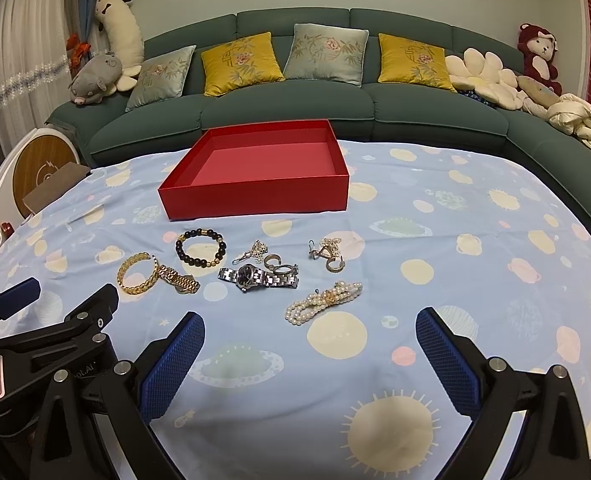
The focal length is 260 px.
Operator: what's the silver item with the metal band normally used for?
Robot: telling the time
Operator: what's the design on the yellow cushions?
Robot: They have a floral design.
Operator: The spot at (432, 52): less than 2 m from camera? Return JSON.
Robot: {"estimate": true}
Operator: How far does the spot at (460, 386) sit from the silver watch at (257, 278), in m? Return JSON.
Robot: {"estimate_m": 0.188}
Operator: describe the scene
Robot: Two black grippers with blue textured pads reach over a cloth-covered table holding assorted jewelry and an open red box, with a curved sofa, cushions and plush toys behind it.
